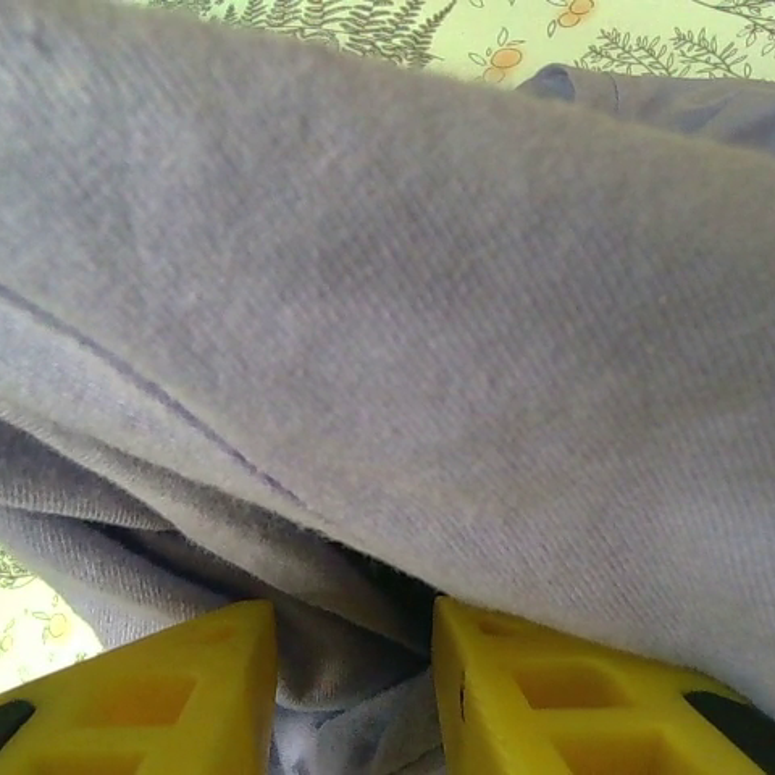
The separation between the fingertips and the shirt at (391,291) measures 58 mm.
